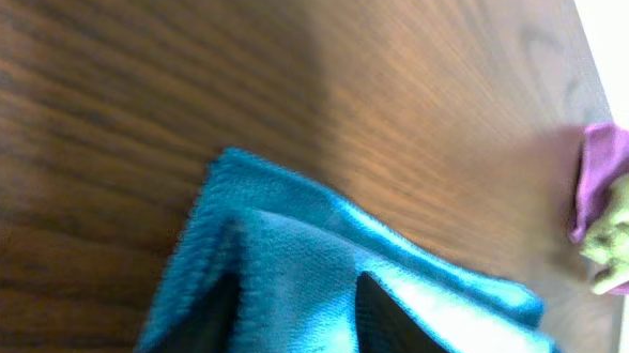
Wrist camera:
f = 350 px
> Estimate how far from the lens the cloth located at (x=278, y=232) is. (in cm) Round it. Just the number.
10
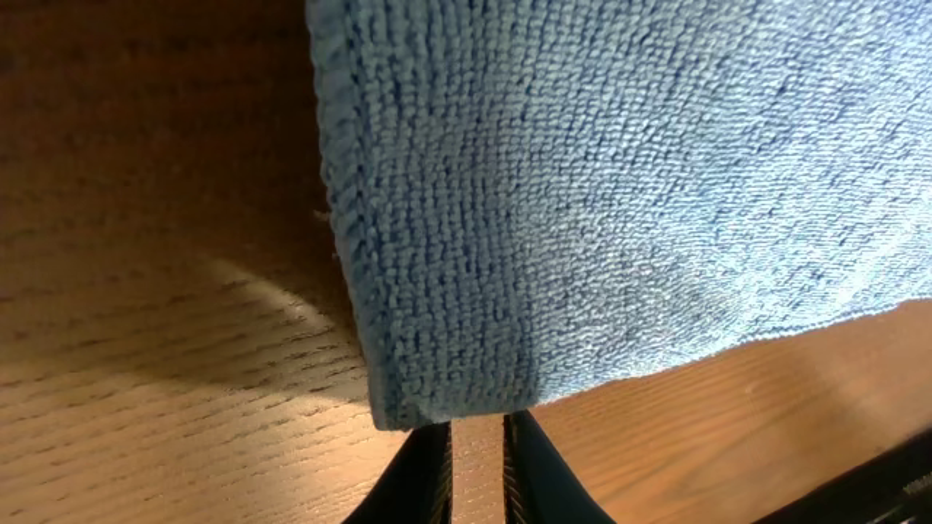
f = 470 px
> Estimate how far from the lens the cloth located at (x=629, y=172) is. (in cm) Round it. Just the number.
7
